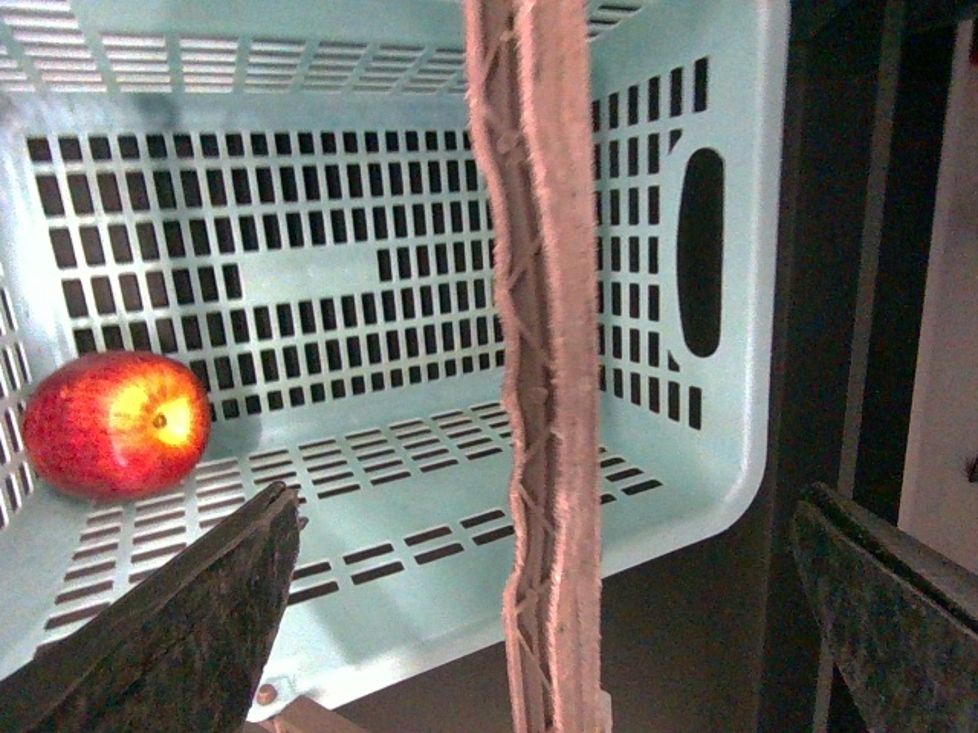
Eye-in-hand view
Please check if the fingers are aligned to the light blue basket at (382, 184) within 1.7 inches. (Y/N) N
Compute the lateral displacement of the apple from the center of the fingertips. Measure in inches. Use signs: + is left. 7.1
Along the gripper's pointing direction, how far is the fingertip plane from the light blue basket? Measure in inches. 12.4
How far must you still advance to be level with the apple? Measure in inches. 6.1
